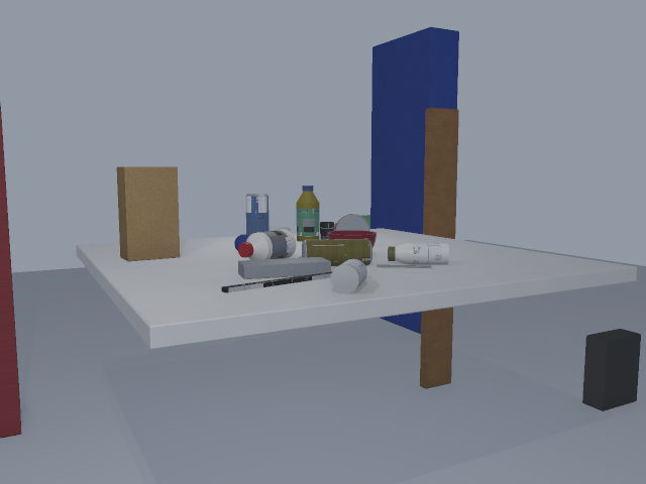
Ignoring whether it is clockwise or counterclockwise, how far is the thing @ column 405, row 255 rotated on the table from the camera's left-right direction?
2 deg

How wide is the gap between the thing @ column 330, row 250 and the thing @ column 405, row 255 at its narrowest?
3.6 centimeters

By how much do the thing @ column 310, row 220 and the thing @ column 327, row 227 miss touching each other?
1.3 centimeters

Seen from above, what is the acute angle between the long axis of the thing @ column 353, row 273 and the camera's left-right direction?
75 deg

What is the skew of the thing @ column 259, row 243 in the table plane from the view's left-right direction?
54 deg

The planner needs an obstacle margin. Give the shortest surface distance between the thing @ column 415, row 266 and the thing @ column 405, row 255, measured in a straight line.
1.7 centimeters

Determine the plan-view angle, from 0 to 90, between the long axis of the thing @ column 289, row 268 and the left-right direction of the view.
18 deg

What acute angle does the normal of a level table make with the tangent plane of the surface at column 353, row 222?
0 deg

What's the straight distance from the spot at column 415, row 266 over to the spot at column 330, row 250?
16.7 centimeters

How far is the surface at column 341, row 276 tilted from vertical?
0 deg

